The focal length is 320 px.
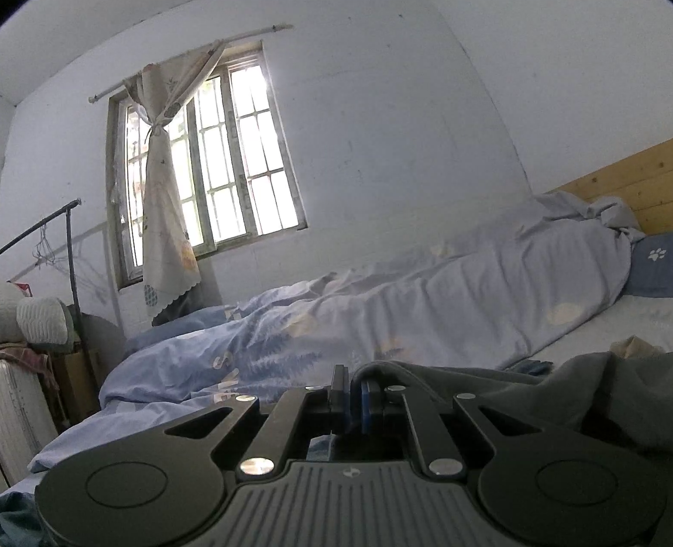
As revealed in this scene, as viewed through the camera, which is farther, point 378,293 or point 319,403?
point 378,293

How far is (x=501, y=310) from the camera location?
28.43 inches

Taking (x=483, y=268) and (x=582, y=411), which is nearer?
(x=582, y=411)

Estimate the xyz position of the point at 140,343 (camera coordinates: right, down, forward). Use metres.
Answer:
(-0.753, 0.254, 1.040)

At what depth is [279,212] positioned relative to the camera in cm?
143.7

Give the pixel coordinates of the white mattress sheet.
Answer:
[635, 320]

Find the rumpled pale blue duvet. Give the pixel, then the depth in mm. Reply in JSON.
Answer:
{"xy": [420, 320], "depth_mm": 754}

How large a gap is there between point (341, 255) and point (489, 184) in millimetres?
806

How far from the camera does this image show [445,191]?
1368 mm

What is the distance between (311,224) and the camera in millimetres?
1324

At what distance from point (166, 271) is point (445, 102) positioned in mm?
1518

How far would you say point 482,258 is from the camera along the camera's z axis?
2.918ft

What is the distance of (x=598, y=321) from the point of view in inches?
21.02

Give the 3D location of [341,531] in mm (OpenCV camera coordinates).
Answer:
(0, 41, 39)

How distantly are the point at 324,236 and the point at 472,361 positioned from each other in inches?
33.88

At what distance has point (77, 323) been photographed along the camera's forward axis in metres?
1.05

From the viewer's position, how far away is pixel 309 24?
1410 millimetres

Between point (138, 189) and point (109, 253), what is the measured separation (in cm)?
35.9

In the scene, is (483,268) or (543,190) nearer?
(483,268)
